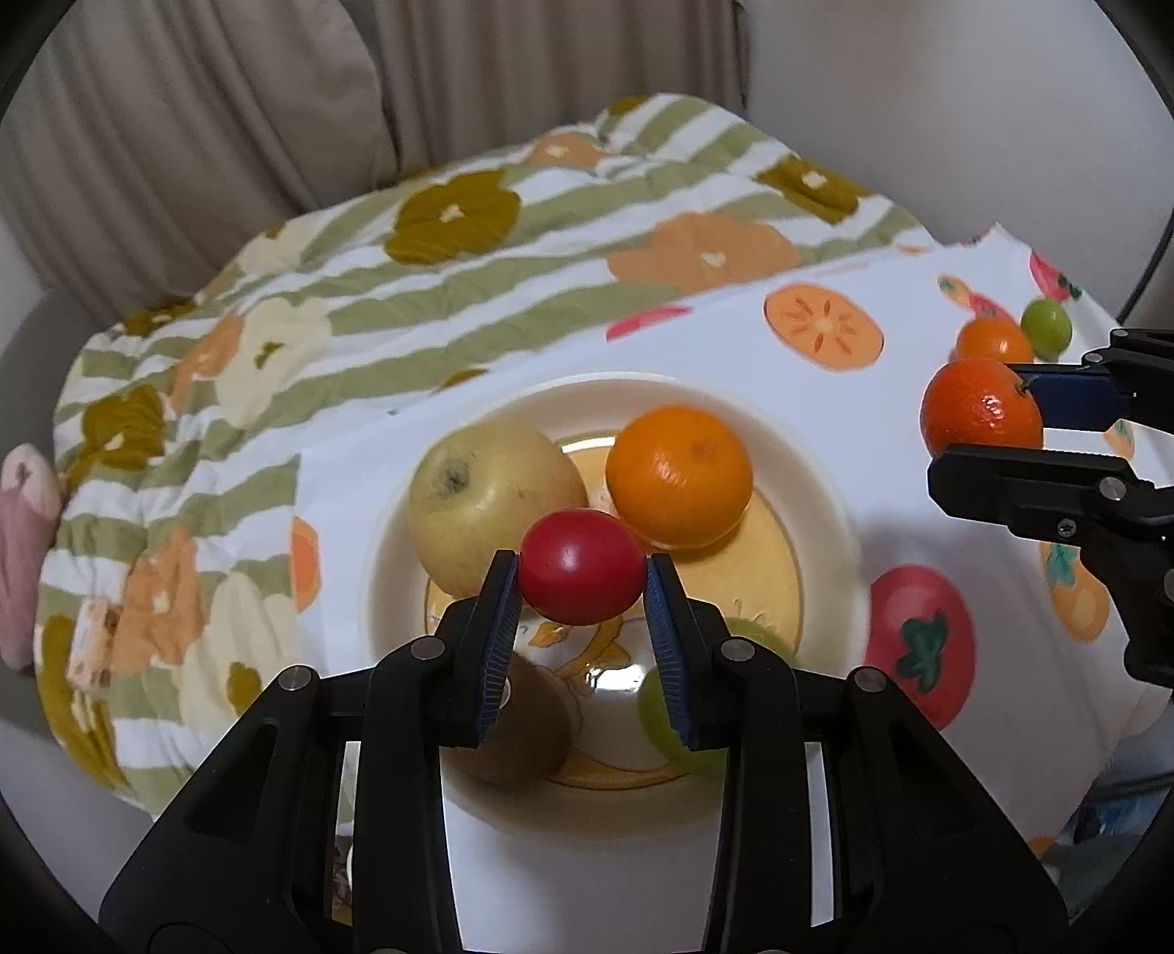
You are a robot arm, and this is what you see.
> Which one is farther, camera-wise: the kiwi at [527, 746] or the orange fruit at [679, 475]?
the orange fruit
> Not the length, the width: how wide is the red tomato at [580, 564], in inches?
roughly 1.3 inches
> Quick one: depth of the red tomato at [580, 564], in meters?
roughly 0.106 meters
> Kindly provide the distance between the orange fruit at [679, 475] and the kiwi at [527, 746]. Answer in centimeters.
roughly 10.6 centimeters
